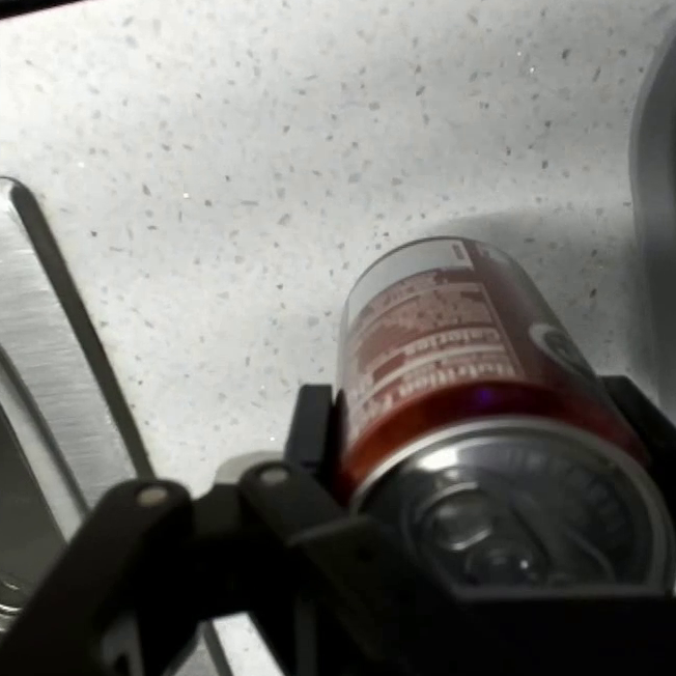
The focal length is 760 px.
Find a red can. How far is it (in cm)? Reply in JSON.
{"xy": [494, 449], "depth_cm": 12.7}
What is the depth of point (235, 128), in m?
0.23
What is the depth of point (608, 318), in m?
0.25
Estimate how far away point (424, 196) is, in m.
0.23
